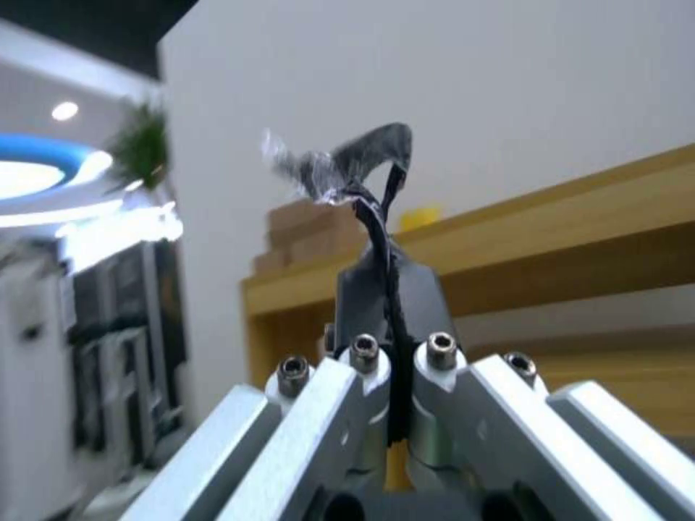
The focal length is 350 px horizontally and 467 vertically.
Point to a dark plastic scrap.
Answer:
(347, 163)

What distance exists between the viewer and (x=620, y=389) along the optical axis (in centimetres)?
65.8
